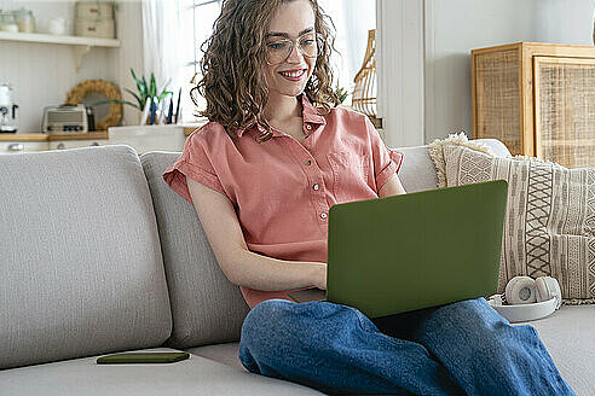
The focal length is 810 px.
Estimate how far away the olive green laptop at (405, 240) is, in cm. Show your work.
Opposite edges: (327, 266), (503, 238)
True span across the line of sight ~ 27.3 cm
Span in the image = sqrt((503 - 327)**2 + (266 - 238)**2) = 178 px
Distance from the camera = focal length * true span / span in the image = 810 * 27.3 / 178 = 124.2 cm
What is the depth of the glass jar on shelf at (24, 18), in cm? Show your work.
Opposite edges: (24, 7), (24, 32)
True span across the line of sight ~ 16.8 cm
Span in the image = 32 - 7 = 25 px
Distance from the camera = focal length * true span / span in the image = 810 * 16.8 / 25 = 544.3 cm
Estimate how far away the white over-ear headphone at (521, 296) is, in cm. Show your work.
Opposite edges: (488, 300), (562, 300)
True span across the line of sight ~ 15.8 cm
Span in the image = 562 - 488 = 74 px
Distance from the camera = focal length * true span / span in the image = 810 * 15.8 / 74 = 172.9 cm
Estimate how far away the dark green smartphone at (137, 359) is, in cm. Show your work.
Opposite edges: (97, 358), (190, 357)
True span across the line of sight ~ 16.2 cm
Span in the image = sqrt((190 - 97)**2 + (358 - 357)**2) = 93 px
Distance from the camera = focal length * true span / span in the image = 810 * 16.2 / 93 = 141.1 cm
